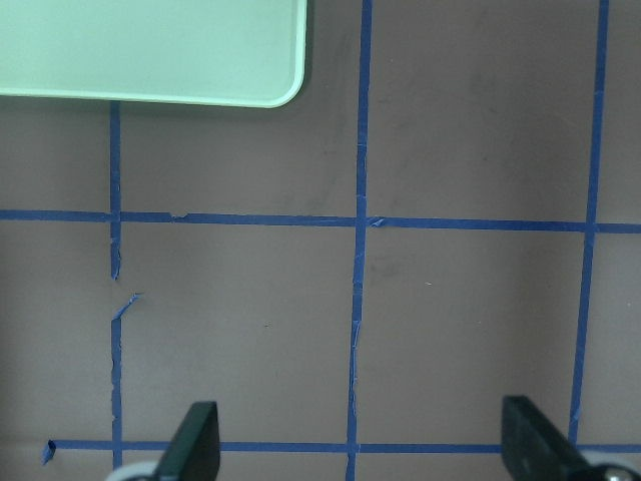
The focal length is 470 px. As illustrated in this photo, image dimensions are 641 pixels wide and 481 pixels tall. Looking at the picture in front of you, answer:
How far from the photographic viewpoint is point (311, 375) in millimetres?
481

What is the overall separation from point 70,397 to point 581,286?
0.538m

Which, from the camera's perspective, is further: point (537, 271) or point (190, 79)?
point (537, 271)

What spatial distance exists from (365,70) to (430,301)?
239 mm

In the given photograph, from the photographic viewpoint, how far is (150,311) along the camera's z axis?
0.467 meters

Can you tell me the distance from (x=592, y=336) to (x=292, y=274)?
321 mm

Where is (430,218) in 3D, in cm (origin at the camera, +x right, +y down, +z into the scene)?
(10.9, -2.3, 46.9)

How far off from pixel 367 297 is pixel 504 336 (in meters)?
0.150

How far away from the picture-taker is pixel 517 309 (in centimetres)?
48.1

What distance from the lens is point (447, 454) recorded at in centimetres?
49.5

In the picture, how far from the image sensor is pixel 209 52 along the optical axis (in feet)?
1.458

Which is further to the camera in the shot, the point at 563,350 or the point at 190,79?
the point at 563,350

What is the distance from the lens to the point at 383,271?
1.550 feet

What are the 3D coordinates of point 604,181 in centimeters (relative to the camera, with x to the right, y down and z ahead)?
(28.7, -6.1, 47.1)

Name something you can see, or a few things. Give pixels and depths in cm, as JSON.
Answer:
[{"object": "pale-green rectangular tray", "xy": [149, 50], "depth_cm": 44.2}]

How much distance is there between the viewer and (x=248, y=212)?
462mm

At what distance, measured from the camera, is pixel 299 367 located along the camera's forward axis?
47.9 cm
